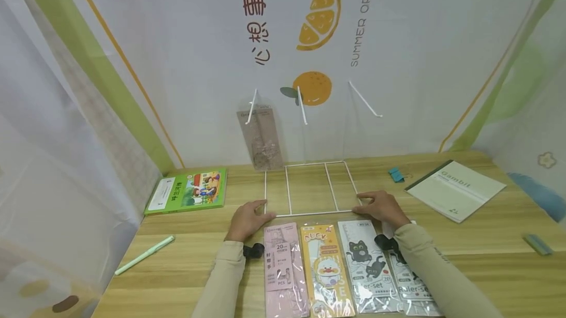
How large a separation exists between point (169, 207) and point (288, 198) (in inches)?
13.08

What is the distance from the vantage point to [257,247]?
1.755 ft

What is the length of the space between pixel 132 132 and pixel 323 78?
498 millimetres

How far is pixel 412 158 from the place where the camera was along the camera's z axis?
744 millimetres

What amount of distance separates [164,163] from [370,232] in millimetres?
623

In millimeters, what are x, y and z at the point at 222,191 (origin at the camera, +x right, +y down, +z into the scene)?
(-175, 106, 695)

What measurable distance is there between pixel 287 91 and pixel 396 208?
39.7 cm

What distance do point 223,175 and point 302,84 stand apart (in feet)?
1.237

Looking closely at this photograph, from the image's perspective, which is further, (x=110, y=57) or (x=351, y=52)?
(x=351, y=52)

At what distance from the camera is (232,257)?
47.2cm

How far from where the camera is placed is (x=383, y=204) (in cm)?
52.3

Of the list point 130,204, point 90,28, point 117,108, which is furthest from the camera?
point 130,204

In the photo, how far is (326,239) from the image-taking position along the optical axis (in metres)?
0.558

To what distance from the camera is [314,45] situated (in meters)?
0.519

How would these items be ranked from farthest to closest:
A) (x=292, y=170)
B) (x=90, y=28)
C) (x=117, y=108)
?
(x=292, y=170)
(x=117, y=108)
(x=90, y=28)

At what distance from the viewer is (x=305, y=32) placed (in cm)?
50.0

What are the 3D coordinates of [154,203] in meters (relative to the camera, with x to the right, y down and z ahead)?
(-0.366, 0.141, 0.678)

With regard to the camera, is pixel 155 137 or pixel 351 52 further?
pixel 155 137

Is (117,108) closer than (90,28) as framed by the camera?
No

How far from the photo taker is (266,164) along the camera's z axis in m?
0.669

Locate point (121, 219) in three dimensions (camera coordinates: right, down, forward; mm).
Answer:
(-417, 174, 608)

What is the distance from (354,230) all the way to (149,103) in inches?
23.30

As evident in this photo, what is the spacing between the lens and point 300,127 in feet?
2.297
